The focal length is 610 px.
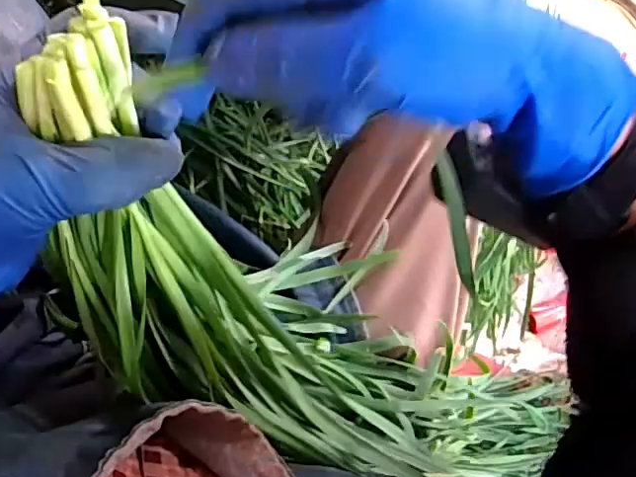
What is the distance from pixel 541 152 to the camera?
19.7 centimetres

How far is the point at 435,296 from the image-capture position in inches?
17.46

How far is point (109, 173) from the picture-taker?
206mm

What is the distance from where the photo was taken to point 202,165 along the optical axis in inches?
25.80

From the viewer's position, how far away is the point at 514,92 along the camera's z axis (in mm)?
179

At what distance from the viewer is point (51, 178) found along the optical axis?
19.8 centimetres

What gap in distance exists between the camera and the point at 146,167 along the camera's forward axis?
0.215 meters
